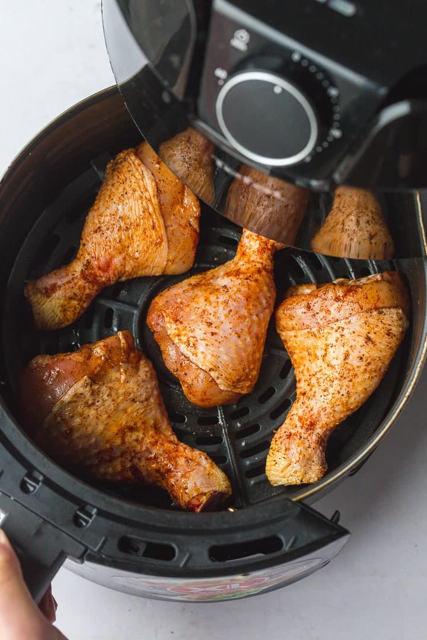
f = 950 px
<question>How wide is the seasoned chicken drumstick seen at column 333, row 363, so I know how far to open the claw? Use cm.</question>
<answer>Roughly 6.8 cm</answer>
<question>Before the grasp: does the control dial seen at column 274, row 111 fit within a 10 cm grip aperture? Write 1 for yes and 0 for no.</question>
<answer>1</answer>
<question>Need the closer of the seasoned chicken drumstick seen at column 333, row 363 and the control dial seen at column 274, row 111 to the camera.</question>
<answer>The control dial</answer>
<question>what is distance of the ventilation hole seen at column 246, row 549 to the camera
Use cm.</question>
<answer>Roughly 51.0 cm</answer>
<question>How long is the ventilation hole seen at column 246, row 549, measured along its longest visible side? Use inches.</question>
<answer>Roughly 1.6 in</answer>
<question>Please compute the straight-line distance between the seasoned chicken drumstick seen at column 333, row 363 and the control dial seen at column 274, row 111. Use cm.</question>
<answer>Roughly 21.4 cm</answer>
